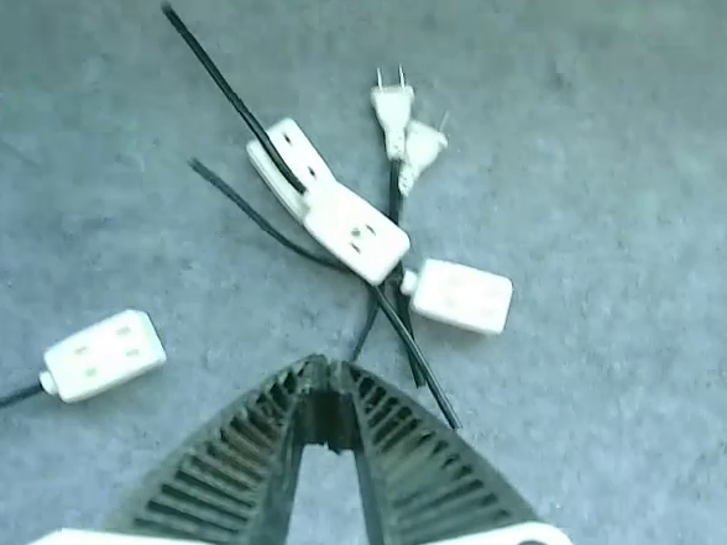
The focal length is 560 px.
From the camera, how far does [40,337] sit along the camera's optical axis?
0.964 ft

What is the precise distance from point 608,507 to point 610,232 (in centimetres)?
15.3

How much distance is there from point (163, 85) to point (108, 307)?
0.417 feet

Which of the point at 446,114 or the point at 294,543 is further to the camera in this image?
the point at 446,114

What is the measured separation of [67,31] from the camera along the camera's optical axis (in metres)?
0.317

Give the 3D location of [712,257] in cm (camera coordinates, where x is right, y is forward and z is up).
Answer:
(20.5, 32.6, 0.9)

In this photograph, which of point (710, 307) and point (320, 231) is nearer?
point (320, 231)

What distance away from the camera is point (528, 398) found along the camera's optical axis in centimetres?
30.8

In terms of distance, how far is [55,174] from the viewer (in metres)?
0.306

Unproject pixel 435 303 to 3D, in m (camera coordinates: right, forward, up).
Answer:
(0.038, 0.290, -0.016)

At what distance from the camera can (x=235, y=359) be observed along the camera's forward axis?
29.9cm

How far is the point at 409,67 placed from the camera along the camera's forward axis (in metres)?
0.329

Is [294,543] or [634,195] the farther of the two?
[634,195]

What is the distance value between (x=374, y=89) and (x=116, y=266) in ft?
0.572

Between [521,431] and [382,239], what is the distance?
13.2cm

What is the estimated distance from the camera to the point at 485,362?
30.9 centimetres

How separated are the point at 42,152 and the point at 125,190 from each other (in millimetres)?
49

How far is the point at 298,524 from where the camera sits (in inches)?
11.46

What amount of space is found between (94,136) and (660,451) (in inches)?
14.13

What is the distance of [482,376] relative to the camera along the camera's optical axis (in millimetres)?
308

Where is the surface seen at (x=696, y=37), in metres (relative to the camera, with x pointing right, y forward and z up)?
(0.207, 0.343, 0.146)
